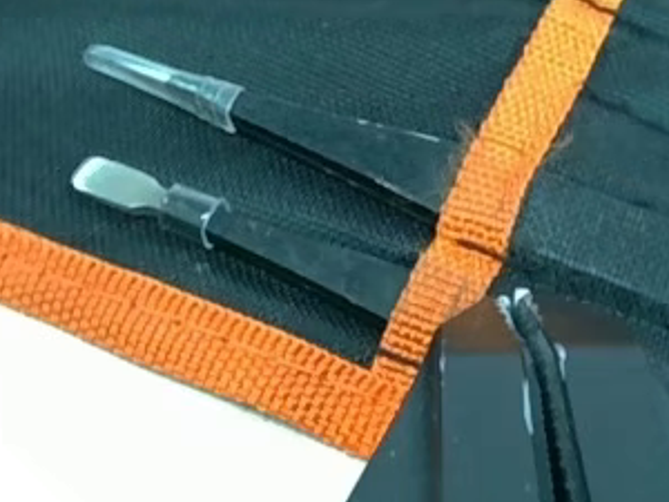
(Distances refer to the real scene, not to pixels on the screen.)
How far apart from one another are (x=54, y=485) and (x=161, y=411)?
0.014 metres

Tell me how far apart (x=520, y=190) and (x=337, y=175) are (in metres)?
0.024

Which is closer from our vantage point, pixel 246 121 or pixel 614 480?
pixel 614 480

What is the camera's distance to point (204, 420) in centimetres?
10.3

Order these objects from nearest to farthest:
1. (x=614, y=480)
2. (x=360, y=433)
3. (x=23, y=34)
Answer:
(x=614, y=480) → (x=360, y=433) → (x=23, y=34)

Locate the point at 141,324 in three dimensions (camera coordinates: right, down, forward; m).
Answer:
(-0.022, 0.009, 0.106)

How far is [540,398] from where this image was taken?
0.229ft

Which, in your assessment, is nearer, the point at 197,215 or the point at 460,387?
the point at 460,387

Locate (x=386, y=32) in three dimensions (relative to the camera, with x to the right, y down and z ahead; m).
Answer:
(0.008, -0.032, 0.128)

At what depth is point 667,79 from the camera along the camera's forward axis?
0.122 meters

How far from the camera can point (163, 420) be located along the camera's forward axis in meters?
0.103

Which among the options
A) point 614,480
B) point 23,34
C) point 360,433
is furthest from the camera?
point 23,34

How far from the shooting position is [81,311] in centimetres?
10.8

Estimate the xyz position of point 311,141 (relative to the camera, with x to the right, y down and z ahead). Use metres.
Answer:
(-0.003, -0.014, 0.117)

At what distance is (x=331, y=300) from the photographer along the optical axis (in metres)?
0.107

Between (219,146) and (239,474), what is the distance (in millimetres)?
44

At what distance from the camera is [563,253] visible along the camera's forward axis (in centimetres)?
10.6

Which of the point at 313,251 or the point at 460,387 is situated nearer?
the point at 460,387

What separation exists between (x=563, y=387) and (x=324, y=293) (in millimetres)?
42

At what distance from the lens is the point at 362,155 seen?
0.374 ft

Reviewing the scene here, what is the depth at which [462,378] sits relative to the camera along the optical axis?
0.241 ft

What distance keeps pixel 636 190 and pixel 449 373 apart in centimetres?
5.1
